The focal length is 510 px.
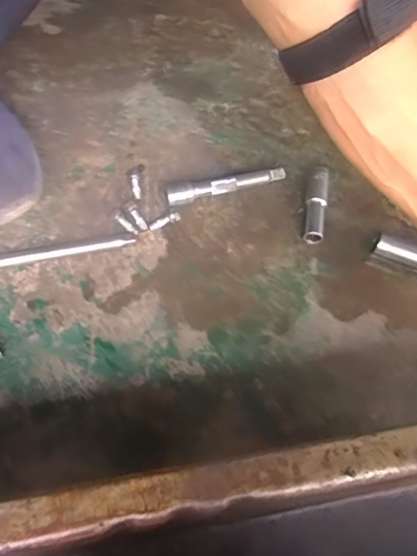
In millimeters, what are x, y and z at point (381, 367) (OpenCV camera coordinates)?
(141, 72, 445)

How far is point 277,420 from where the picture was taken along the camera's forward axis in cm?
40.9

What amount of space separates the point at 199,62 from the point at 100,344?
0.365 meters

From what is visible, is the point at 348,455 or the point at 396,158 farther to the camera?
the point at 348,455

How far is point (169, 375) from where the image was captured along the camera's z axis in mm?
410

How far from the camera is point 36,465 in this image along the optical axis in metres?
0.356

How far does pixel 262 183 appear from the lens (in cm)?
50.8

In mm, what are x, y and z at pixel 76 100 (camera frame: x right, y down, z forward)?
(-143, -193, 525)

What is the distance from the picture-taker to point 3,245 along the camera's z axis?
1.439ft

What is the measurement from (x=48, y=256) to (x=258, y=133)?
259mm

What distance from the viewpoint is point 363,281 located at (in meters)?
0.488

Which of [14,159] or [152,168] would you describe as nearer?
[14,159]

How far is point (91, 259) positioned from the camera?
0.442m

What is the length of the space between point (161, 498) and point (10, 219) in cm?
27.3

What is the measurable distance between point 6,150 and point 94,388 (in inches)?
8.88

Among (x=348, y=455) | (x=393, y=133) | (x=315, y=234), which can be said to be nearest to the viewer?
(x=393, y=133)

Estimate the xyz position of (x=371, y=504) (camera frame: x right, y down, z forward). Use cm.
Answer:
(11.4, 16.0, 38.9)

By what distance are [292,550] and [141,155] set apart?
360 millimetres

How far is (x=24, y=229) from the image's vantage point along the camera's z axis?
0.448 metres

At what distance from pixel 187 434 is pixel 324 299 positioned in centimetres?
17.5

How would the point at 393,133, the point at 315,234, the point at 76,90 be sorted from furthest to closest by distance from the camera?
the point at 76,90
the point at 315,234
the point at 393,133

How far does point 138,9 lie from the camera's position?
0.610 m

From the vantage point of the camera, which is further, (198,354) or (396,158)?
(198,354)
